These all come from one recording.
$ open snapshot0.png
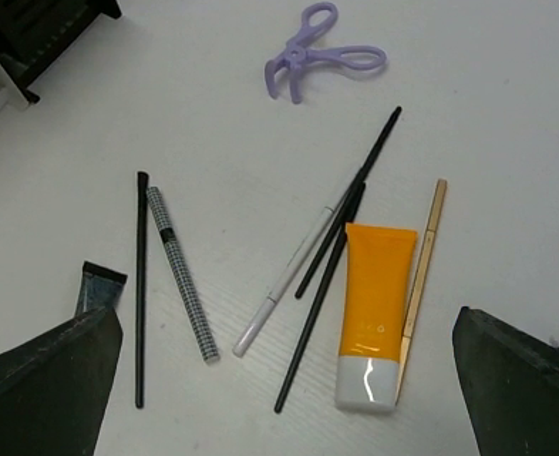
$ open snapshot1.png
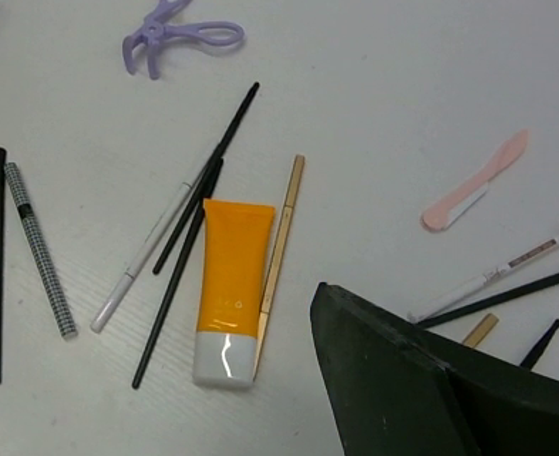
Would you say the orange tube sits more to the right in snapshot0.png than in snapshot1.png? yes
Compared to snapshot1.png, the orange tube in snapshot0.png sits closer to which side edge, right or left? right
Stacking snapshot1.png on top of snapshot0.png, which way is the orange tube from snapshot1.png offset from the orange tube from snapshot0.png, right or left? left
